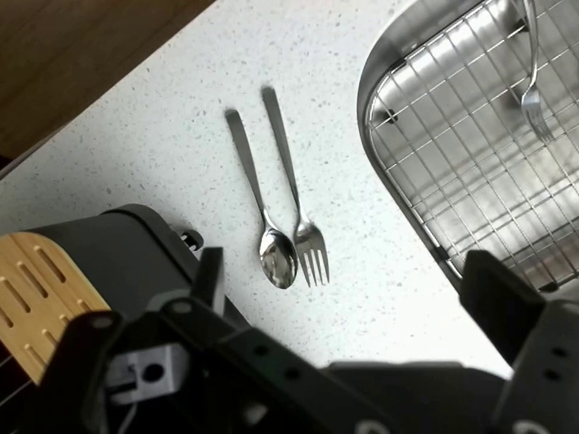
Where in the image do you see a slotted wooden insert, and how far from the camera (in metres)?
(29, 295), 0.219 metres

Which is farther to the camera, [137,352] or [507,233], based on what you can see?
[507,233]

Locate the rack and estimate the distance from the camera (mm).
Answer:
[123, 259], 265 mm

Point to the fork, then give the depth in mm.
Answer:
[310, 237], 400 mm

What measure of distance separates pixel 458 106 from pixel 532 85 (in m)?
0.095

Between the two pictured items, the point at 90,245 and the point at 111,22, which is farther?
the point at 111,22

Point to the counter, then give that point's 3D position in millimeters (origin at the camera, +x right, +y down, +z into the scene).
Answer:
[158,144], at (-120, -66, 398)

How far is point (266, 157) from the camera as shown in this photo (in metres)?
0.393

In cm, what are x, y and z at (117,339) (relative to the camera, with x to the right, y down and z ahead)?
(-3.9, 2.8, 9.9)

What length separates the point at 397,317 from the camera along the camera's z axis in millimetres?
407

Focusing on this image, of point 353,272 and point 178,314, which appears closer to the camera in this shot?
point 178,314

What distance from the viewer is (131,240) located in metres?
0.293

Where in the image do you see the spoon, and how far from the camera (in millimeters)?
(276,250), 405 millimeters

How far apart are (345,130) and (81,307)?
0.839 ft

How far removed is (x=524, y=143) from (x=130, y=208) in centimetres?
51.3

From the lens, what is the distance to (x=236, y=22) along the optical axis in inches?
14.82

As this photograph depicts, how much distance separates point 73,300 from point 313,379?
178mm

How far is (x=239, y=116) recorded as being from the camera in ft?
1.274

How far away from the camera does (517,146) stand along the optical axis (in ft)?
1.970

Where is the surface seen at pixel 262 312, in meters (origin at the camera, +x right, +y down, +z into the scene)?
(-0.026, 0.090, 0.417)

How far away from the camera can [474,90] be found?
1.934ft

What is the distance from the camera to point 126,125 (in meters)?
0.398
